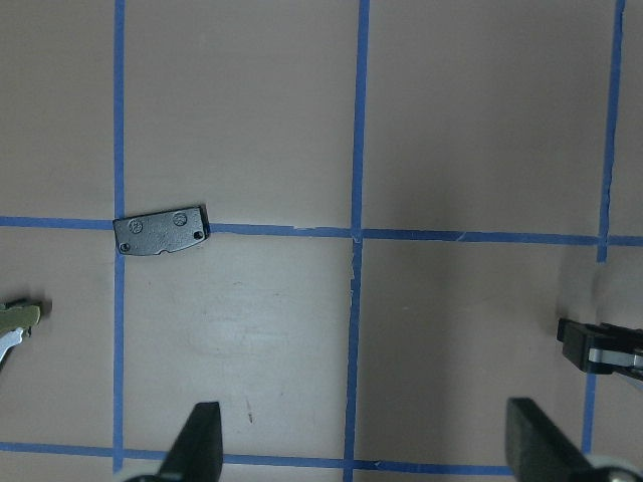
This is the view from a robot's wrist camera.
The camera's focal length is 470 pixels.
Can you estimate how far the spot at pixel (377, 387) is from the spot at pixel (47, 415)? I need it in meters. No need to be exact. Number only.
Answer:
0.35
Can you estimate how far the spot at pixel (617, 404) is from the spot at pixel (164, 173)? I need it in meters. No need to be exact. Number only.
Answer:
0.51
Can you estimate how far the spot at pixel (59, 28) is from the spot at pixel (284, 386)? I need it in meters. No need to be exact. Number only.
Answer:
0.42
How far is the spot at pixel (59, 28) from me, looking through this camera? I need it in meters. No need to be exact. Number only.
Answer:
0.46
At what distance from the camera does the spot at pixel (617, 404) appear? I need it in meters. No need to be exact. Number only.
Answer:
0.47
